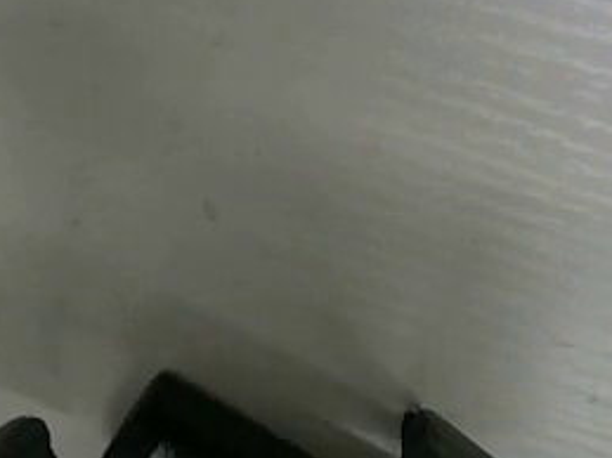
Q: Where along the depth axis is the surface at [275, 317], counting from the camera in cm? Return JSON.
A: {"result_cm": 14.6}
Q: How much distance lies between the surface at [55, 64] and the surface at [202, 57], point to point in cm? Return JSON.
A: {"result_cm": 2.2}
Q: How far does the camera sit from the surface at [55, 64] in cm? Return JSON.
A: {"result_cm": 13.6}
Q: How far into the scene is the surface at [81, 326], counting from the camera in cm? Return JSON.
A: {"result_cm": 15.0}
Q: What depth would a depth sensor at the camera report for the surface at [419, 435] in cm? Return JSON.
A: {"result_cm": 13.0}
